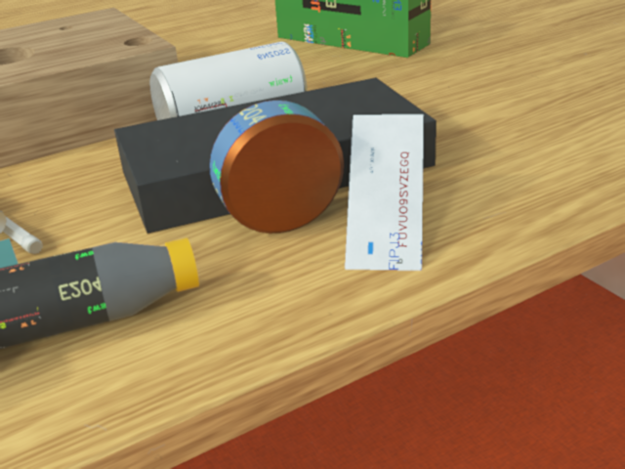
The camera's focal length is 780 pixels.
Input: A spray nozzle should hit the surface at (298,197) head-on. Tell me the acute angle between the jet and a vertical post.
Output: 90 deg
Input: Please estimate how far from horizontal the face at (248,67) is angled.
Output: 39 deg
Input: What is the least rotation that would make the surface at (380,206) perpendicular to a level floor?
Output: 56 deg
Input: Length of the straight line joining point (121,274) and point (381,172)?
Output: 182 mm
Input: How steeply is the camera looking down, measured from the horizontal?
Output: 31 deg
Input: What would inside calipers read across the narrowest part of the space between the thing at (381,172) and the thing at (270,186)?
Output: 5 mm
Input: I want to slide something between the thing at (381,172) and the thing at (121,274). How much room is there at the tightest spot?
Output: 92 mm
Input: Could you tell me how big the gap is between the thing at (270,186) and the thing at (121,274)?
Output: 43 mm
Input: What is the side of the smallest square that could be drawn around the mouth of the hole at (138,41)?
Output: 26 mm
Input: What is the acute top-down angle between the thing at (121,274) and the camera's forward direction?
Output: 72 deg
